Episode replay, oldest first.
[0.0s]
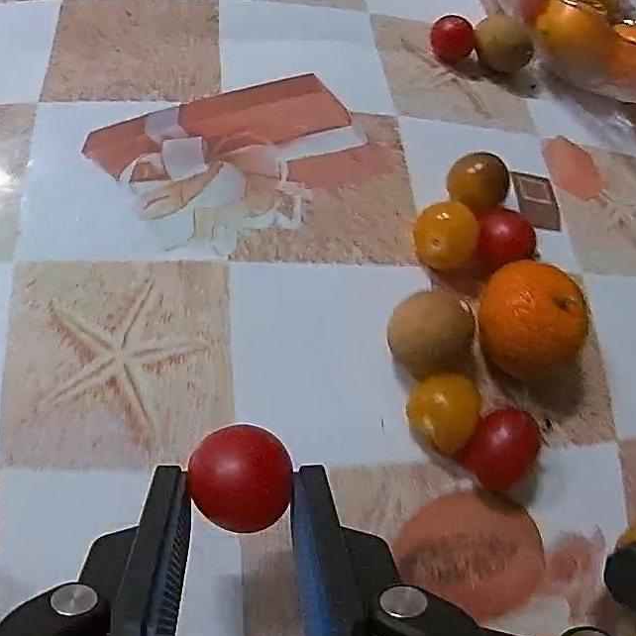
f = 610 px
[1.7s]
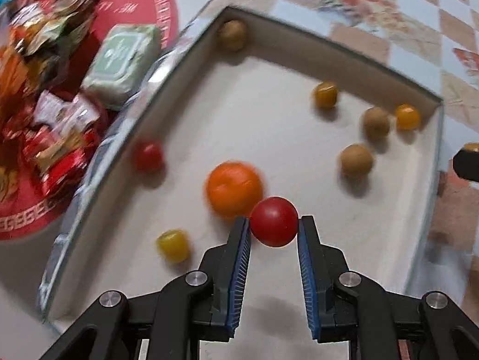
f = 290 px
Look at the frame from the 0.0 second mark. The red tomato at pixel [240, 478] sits 11.0 centimetres from the camera.
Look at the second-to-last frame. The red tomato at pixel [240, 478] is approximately 2.0 centimetres in width.
